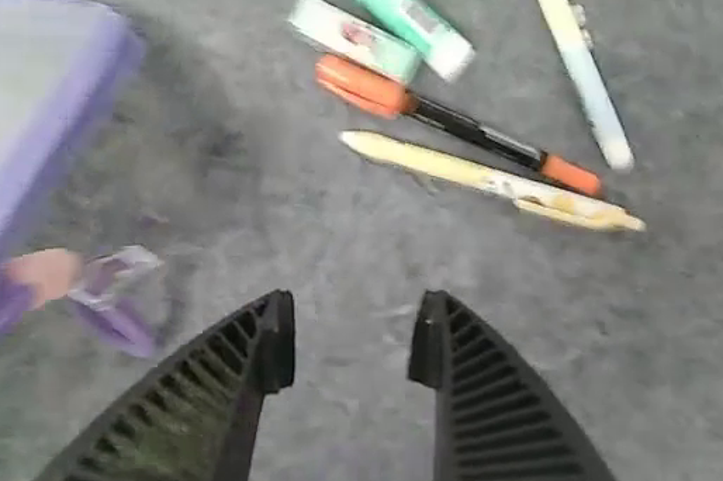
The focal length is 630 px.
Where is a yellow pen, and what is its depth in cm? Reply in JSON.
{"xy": [484, 180], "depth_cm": 29.4}
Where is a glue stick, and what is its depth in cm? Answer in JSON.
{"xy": [395, 6], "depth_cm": 28.8}
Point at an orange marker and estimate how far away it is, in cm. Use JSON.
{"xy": [449, 118], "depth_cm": 29.8}
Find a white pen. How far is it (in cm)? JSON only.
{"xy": [561, 27], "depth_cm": 30.1}
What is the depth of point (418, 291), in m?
0.29
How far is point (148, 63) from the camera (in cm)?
30.2
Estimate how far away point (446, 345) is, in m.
0.11
